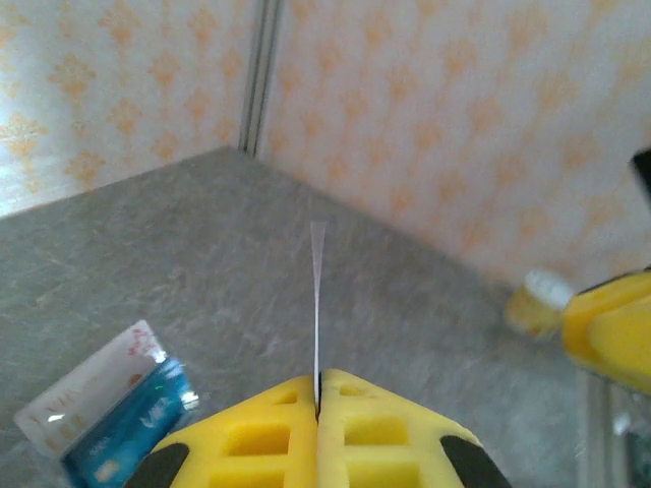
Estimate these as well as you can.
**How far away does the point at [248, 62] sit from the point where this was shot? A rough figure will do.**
0.75m

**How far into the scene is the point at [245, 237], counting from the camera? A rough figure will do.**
0.58m

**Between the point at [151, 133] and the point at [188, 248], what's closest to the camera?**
the point at [188, 248]

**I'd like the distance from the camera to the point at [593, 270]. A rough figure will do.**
0.61m

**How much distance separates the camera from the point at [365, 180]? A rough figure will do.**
0.76m

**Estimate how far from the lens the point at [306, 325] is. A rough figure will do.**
0.47m

